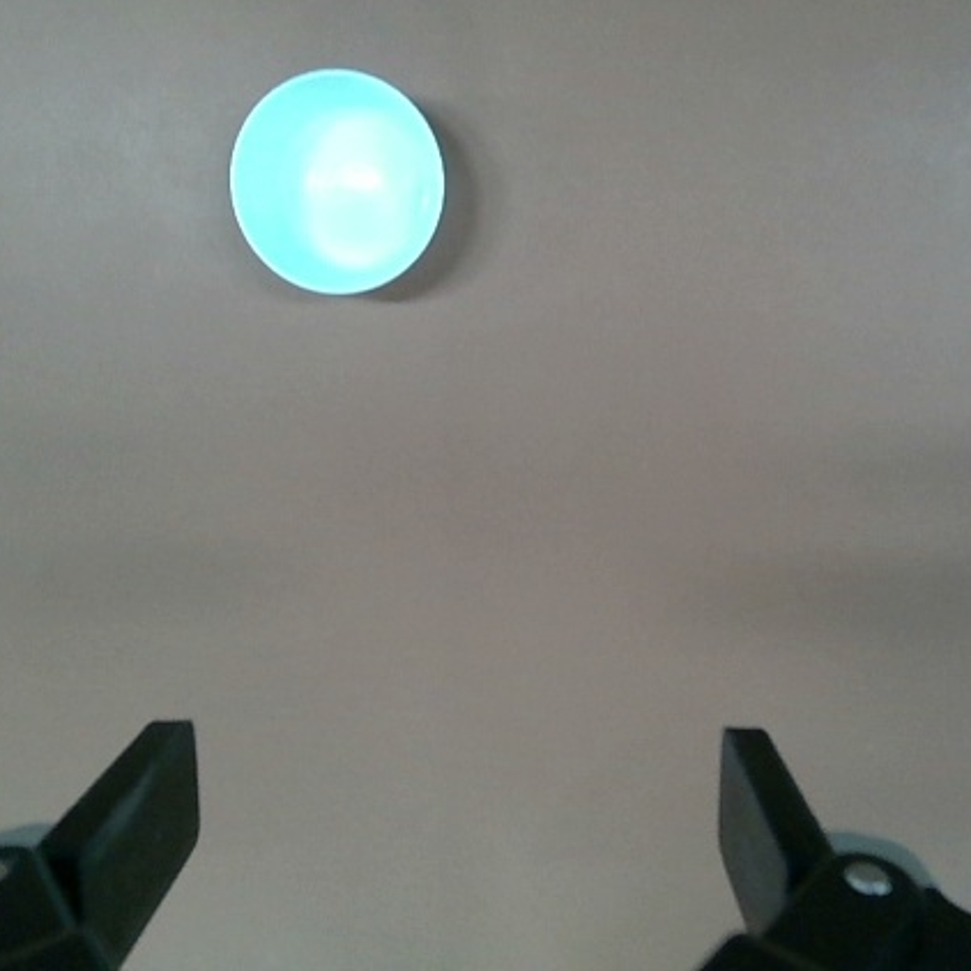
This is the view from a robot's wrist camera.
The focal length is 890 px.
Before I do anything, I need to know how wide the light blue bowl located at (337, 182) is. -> 12.0 cm.
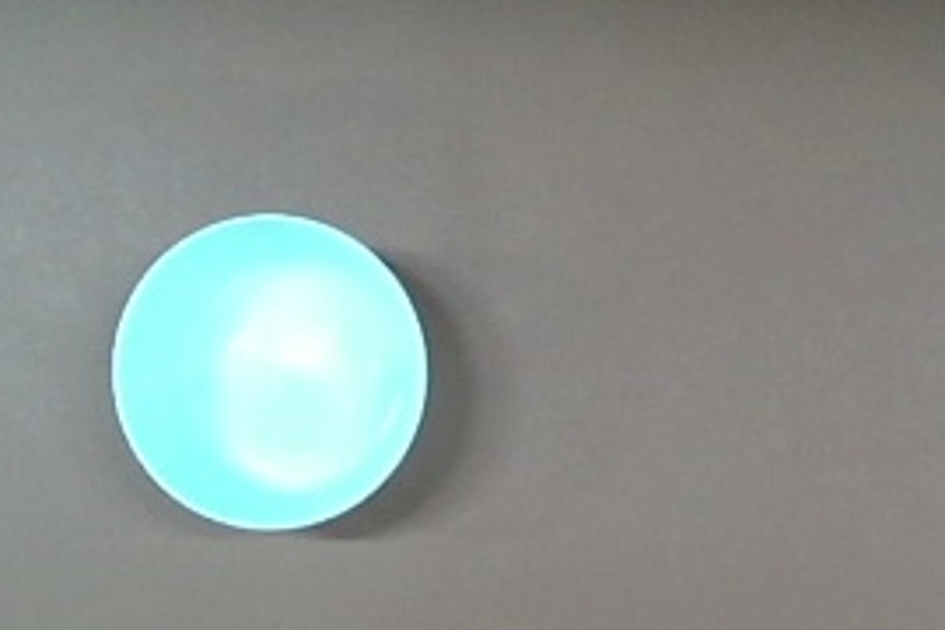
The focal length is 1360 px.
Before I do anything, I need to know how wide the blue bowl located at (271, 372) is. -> 12.0 cm.
